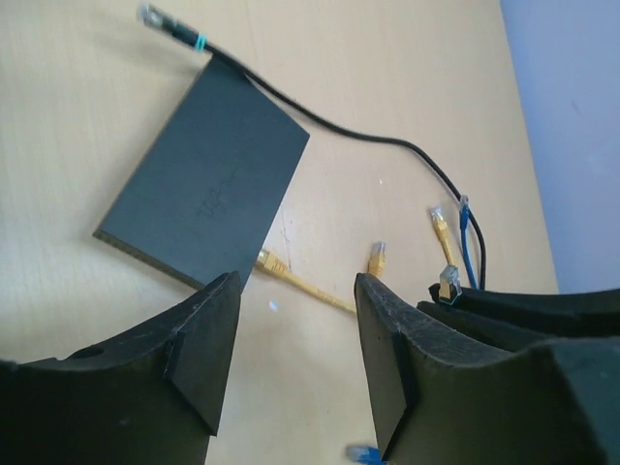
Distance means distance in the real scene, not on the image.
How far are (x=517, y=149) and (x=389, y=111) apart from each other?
360mm

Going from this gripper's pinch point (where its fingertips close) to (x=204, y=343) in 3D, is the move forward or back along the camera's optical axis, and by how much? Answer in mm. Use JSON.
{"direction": "back", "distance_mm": 53}

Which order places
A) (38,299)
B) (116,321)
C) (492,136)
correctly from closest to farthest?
(38,299), (116,321), (492,136)

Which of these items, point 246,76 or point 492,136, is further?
point 492,136

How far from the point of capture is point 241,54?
323 mm

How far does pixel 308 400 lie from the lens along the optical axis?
31.6 cm

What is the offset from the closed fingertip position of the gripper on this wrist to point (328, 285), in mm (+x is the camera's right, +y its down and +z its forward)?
(21, 27, 199)

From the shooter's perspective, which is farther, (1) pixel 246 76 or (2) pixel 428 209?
(2) pixel 428 209

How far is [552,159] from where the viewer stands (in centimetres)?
70.7

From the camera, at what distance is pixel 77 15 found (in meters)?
0.244

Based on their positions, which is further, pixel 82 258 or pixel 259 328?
pixel 259 328

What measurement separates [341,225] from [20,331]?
0.257 metres

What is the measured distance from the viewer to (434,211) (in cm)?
46.9

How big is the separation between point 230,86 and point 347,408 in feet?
0.946

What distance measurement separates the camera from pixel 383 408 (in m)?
0.096

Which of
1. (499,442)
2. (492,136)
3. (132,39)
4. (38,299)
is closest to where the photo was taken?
(499,442)

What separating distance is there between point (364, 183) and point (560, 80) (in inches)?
21.19

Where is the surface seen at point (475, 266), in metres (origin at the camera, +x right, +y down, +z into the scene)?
(0.215, 0.038, 0.501)

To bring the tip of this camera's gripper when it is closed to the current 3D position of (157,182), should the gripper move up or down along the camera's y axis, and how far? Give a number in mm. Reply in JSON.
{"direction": "up", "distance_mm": 51}

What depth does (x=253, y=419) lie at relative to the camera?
28.2 cm

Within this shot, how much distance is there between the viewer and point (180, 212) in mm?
246

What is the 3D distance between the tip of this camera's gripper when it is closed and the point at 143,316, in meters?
0.145

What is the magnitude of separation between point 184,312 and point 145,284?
167 millimetres

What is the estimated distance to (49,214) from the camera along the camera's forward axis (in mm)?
220

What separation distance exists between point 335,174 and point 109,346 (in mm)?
314

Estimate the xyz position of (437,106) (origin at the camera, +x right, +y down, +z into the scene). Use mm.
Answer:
(170, -180, 515)

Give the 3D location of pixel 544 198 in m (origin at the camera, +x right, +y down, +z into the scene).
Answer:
(0.447, -0.077, 0.724)
